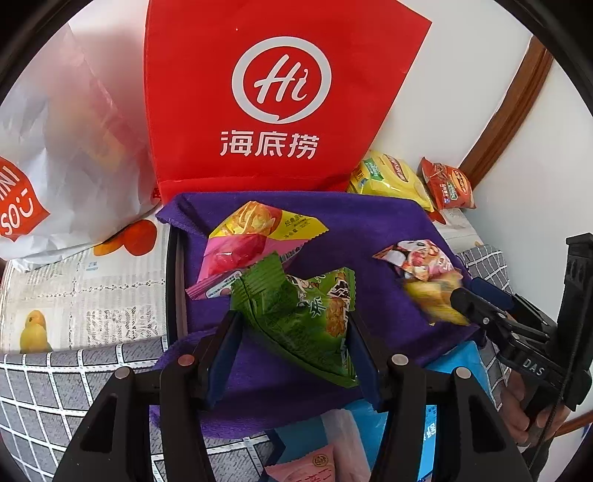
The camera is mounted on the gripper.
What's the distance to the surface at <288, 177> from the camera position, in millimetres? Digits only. 235
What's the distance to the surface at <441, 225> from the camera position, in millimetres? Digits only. 364
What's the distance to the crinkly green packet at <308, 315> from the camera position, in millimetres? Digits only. 99
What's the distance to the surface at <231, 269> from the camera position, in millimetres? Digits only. 146
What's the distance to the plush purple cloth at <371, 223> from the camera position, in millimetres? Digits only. 287
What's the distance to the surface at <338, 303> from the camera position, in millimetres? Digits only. 108
